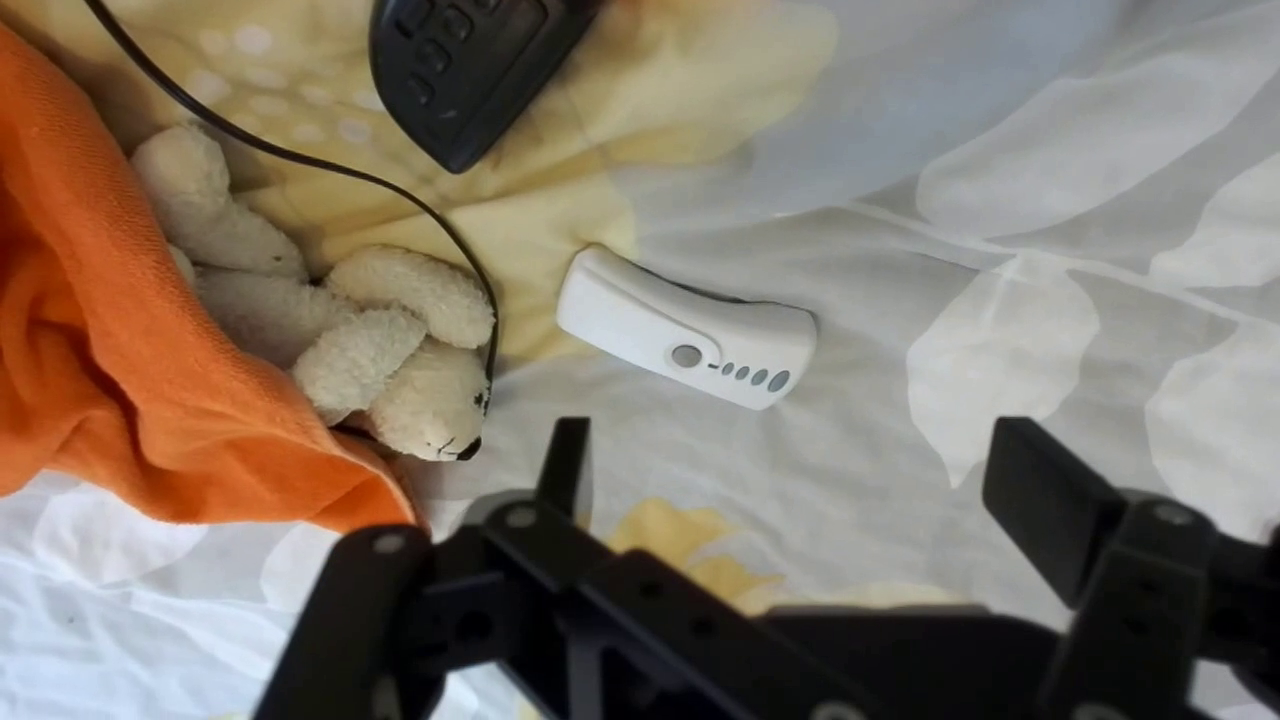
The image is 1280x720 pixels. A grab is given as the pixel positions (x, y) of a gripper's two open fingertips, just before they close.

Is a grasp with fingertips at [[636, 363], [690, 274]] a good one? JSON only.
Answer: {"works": true}

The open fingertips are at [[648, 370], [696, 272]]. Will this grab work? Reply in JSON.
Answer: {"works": true}

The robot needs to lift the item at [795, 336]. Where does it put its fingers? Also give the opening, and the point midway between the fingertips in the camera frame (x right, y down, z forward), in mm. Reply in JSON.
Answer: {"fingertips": [[642, 376], [649, 242]], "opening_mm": 83, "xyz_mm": [1, -25, 370]}

